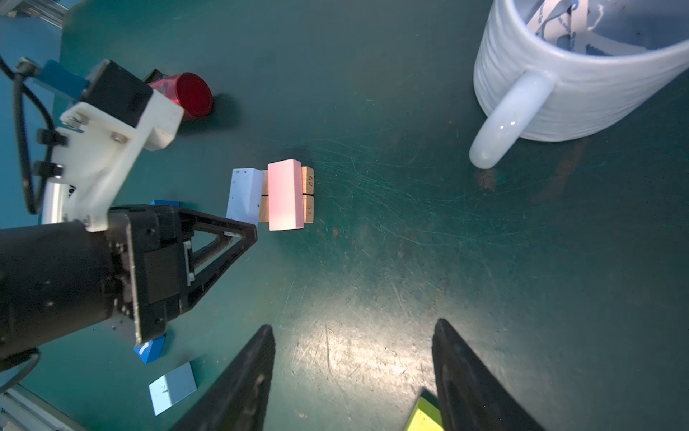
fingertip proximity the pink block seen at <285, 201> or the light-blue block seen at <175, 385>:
The pink block
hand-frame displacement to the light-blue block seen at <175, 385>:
0.186 m to the left, then 0.204 m down, then 0.091 m forward
